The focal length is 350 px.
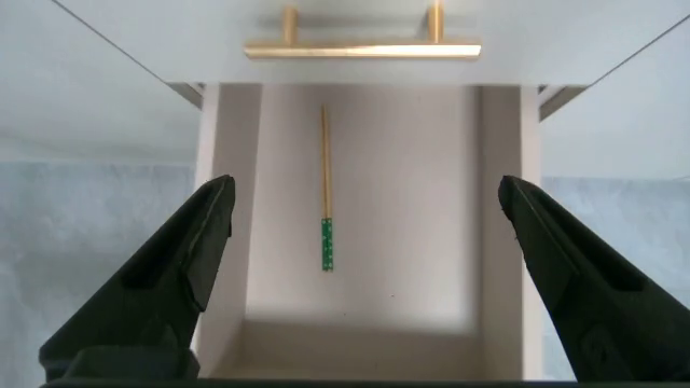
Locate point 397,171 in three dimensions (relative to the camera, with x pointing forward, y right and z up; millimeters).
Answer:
(478, 74, 27)

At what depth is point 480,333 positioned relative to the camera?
1.469 ft

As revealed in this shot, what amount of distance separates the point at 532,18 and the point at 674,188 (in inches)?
32.57

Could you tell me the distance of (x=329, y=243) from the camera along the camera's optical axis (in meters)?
0.47

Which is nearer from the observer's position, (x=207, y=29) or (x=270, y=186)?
(x=207, y=29)

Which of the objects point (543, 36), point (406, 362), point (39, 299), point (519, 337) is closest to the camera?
point (543, 36)

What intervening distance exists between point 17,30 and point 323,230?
34.7 cm

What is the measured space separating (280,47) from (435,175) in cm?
30.0

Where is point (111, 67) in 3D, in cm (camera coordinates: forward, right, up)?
(30.0, -19.7, 10.6)

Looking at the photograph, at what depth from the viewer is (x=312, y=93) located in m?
0.50

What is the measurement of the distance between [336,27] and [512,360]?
1.146 ft

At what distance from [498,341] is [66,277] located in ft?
3.52

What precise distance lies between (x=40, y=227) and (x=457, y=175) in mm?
1092

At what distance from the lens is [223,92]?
37.4 centimetres

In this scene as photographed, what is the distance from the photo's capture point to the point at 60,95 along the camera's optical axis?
0.37 m

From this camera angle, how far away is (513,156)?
37.0cm

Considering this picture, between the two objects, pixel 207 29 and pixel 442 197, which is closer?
pixel 207 29

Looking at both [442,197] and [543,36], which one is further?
[442,197]

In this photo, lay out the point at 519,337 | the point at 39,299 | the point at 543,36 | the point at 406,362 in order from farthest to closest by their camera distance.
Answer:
the point at 39,299 > the point at 406,362 > the point at 519,337 > the point at 543,36

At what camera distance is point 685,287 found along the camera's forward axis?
773mm

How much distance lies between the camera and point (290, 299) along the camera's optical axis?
47.7cm

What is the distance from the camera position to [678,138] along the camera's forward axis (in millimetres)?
462

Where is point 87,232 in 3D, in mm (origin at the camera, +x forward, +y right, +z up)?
(936, -679, -109)
